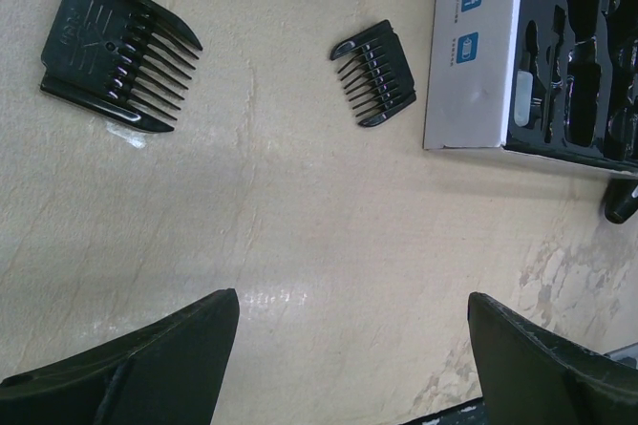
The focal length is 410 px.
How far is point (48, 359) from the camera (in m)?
0.163
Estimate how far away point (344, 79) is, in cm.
22.8
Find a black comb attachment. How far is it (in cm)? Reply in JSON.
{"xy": [376, 78], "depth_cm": 23.1}
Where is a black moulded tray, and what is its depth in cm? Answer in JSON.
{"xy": [595, 45], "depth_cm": 29.4}
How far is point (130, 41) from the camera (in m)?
0.156
